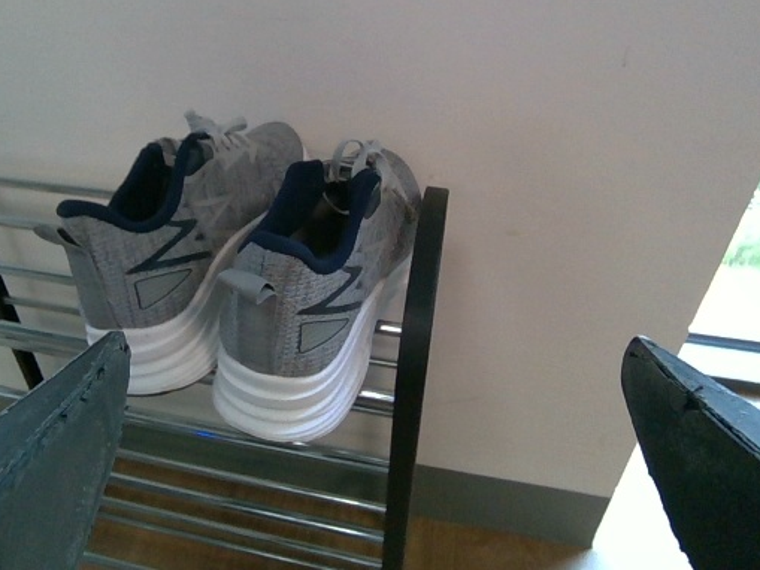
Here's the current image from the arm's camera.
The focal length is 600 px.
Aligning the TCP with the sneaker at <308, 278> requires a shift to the left.
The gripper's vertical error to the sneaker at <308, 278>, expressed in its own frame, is 10.2 cm down.
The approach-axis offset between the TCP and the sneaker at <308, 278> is 16.3 cm.
